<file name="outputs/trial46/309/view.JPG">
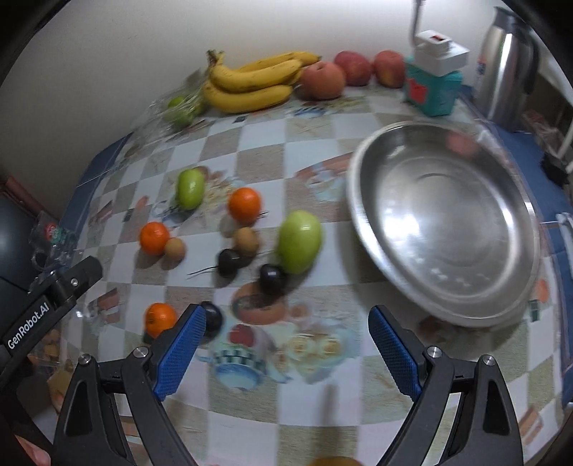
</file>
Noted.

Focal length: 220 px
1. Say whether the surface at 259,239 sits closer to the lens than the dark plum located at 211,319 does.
No.
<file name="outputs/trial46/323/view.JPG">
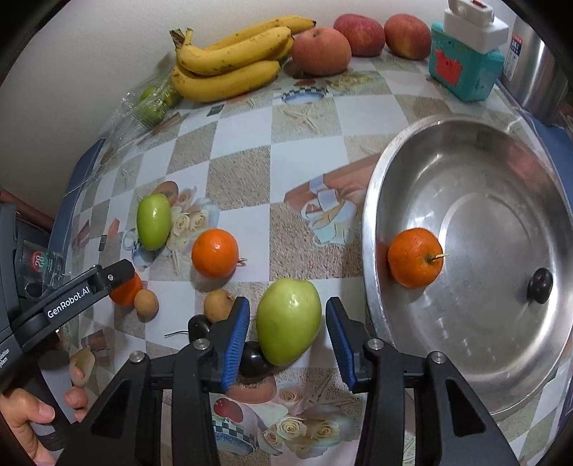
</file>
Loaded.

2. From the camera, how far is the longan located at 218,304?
13.9 centimetres.
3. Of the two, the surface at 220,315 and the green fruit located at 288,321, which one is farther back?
The surface at 220,315.
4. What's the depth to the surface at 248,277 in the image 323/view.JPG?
16.3 centimetres.
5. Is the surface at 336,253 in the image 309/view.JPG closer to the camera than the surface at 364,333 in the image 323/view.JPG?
No.
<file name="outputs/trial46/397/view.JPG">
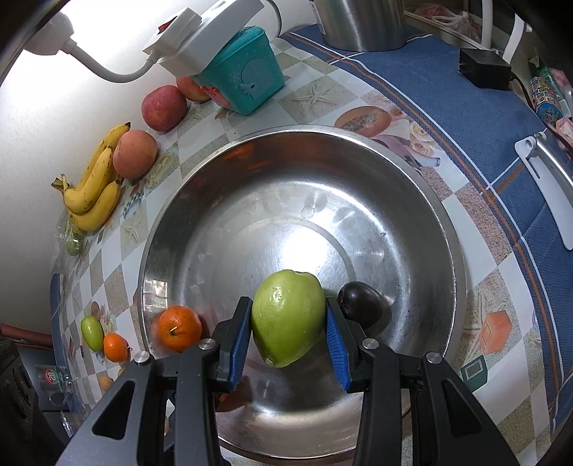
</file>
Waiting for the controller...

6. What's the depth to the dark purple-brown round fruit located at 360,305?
11.0 centimetres.
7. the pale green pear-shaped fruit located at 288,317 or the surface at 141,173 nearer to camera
The pale green pear-shaped fruit located at 288,317.
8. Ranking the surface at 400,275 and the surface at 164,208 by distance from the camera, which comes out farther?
The surface at 164,208.
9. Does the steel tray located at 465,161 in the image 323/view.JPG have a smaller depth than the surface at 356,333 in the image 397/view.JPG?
No.
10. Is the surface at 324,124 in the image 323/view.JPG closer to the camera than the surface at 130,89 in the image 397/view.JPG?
Yes.
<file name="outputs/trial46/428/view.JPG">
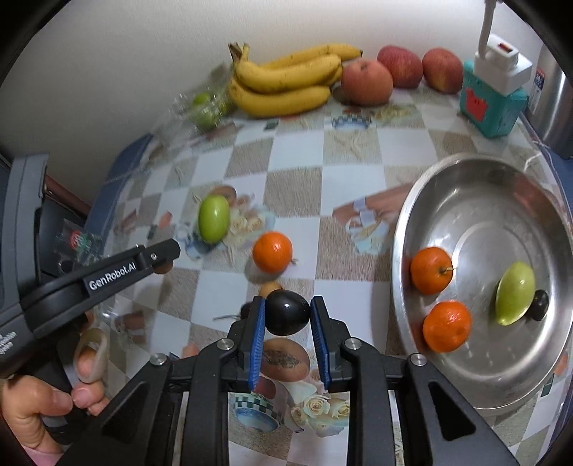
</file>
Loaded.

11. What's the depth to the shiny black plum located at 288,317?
11.3 centimetres.
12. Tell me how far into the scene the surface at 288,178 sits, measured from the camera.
24.0 centimetres.
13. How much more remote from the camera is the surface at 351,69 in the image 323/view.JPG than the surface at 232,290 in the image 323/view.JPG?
3.7 centimetres.
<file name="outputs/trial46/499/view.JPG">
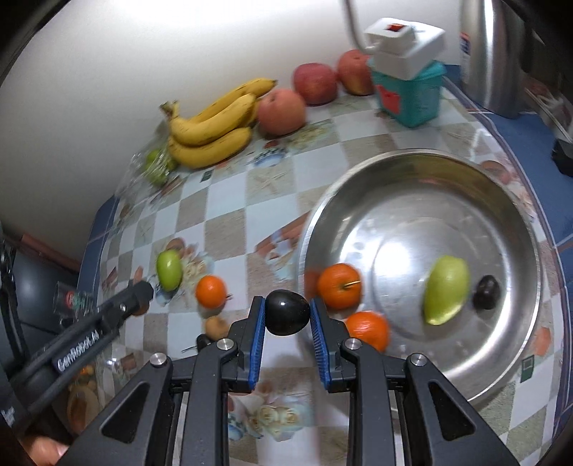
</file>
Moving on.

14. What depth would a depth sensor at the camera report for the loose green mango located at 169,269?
25.4 centimetres.
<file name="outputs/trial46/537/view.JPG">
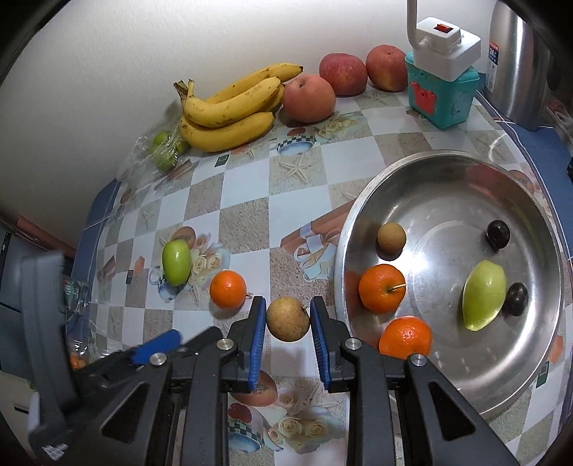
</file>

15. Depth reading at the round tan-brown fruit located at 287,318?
11.3 centimetres.
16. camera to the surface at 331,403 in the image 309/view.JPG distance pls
14.1 centimetres.
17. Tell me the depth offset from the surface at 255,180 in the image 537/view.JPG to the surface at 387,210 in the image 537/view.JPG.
-7.9 centimetres.
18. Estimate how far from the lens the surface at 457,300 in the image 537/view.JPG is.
14.1 centimetres.
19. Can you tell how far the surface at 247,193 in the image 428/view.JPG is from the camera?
25.4 centimetres.
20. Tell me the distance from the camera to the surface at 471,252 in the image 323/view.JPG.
12.1 centimetres.
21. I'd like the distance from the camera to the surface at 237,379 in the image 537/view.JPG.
6.5 centimetres.
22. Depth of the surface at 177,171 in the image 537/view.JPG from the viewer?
34.9 centimetres.
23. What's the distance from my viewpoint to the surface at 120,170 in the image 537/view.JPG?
36.5 centimetres.
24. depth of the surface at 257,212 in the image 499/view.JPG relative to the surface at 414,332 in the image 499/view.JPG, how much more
10.7 centimetres.
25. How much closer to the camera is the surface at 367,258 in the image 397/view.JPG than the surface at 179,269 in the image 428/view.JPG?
12.0 centimetres.
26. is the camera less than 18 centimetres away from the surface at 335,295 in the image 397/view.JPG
Yes.
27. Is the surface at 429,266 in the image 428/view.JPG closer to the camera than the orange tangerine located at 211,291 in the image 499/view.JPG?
Yes.
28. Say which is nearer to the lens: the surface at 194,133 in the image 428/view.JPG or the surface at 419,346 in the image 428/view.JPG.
The surface at 419,346 in the image 428/view.JPG.
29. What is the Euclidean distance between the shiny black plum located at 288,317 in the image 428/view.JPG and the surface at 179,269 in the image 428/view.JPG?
19.5 centimetres.
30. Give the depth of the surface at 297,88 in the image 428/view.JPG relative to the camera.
25.2 centimetres.
